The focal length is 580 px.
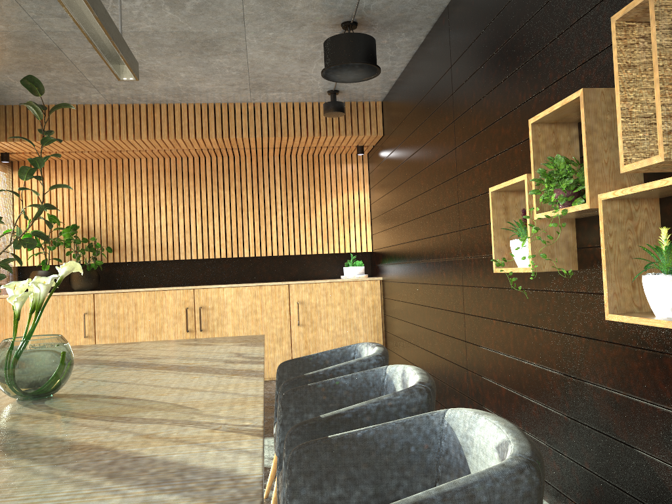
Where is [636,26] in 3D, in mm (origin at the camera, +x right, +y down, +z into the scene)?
(1104, -829, 2140)

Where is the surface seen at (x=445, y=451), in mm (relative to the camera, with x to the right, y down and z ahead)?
(344, 623, 1821)

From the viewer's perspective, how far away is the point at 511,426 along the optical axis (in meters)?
1.56

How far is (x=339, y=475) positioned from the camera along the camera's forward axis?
1.84 meters

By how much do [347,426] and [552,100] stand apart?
2054mm

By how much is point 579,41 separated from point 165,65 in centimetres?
420

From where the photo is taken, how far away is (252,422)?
178cm

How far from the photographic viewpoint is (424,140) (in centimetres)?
553

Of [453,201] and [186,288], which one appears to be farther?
[186,288]

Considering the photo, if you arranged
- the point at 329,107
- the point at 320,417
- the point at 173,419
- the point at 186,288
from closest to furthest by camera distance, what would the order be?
the point at 173,419, the point at 320,417, the point at 329,107, the point at 186,288

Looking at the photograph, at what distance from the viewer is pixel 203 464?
1404 mm

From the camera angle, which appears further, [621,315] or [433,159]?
[433,159]

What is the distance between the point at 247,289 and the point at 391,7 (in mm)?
4097

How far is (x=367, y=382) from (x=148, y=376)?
1027 mm

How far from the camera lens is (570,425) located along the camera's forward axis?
3.04 m

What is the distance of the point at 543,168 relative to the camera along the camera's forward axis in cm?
261

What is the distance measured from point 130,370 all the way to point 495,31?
302cm

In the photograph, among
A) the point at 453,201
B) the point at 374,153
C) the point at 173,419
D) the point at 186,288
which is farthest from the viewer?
the point at 374,153

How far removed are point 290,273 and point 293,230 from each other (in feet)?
2.04

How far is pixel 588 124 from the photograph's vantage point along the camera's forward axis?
92.9 inches

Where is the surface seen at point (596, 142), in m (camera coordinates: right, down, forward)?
(1.06, -0.45, 2.36)

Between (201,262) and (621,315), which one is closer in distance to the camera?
(621,315)

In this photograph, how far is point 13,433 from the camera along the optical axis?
70.1 inches
